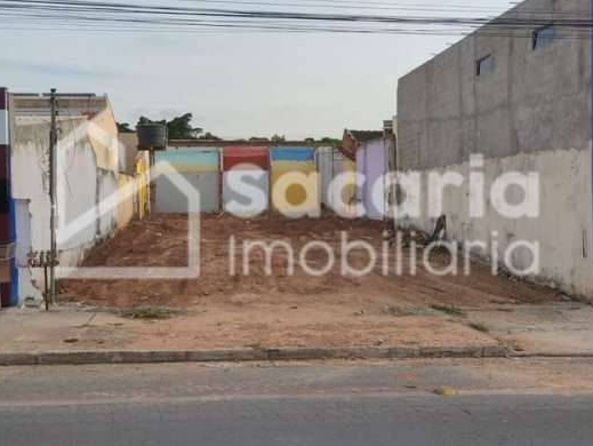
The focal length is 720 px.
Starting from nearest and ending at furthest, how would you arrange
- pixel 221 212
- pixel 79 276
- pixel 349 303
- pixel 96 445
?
pixel 96 445 < pixel 349 303 < pixel 79 276 < pixel 221 212

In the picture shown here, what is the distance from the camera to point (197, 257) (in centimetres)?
1839

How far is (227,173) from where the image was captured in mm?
36944

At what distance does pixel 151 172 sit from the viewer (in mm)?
35947

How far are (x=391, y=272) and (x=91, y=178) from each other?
25.2 ft

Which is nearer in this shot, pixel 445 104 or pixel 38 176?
pixel 38 176

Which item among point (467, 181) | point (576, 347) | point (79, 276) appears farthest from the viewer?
point (467, 181)

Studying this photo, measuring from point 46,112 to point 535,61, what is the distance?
1578 centimetres

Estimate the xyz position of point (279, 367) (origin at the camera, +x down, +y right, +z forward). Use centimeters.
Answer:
(165, -20, 824)

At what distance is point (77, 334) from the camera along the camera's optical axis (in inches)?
372

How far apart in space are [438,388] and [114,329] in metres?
4.66

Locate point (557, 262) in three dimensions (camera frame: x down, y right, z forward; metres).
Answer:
(0.78, 5.14, 14.18)

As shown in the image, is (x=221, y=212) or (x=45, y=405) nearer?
(x=45, y=405)

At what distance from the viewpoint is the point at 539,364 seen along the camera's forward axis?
8.61 metres

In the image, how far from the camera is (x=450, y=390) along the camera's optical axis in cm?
717

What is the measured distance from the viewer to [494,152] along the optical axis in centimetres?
1727

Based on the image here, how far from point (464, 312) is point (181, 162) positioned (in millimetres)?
27447

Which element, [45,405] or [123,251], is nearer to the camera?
[45,405]

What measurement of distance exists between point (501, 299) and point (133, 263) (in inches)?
333

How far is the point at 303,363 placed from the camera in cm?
850

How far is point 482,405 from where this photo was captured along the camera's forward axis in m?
6.60

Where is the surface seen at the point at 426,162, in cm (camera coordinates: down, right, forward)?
(-193, 418, 2297)

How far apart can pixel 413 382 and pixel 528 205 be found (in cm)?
892
